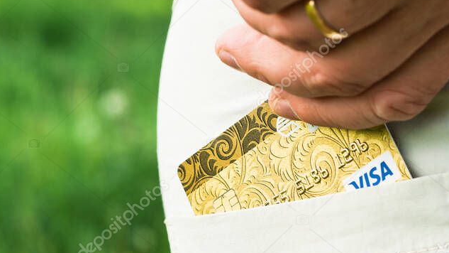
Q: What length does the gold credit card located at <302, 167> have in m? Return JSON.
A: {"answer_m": 0.084}
